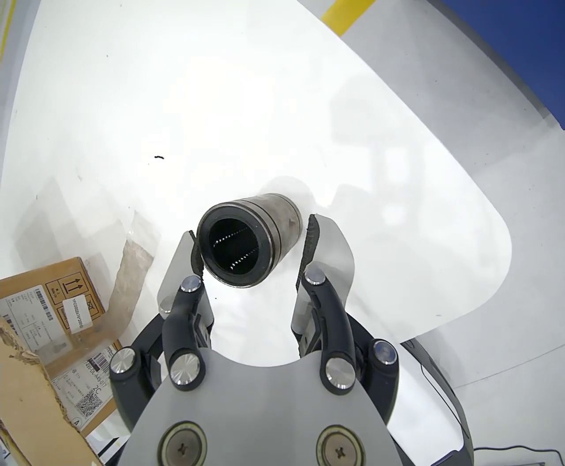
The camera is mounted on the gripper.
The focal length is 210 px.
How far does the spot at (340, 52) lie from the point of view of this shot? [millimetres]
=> ~135 millimetres
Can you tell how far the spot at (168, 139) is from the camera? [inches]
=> ~8.2 inches
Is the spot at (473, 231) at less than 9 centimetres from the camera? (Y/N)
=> N
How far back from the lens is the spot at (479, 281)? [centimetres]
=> ~13.3 centimetres
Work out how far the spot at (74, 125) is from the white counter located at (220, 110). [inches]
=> ~9.0 inches
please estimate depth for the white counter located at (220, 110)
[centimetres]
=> ~17.9 centimetres
